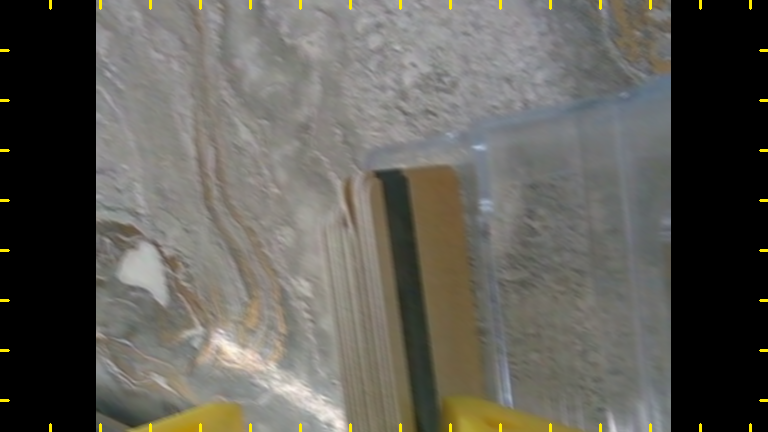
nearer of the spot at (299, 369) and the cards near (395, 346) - the cards near (395, 346)
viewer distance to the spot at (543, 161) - 12.7 cm
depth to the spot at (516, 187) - 13.0 cm
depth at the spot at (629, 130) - 12.2 cm
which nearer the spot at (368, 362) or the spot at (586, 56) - the spot at (368, 362)
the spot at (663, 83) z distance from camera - 11.9 cm
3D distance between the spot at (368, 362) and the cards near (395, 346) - 0.6 cm
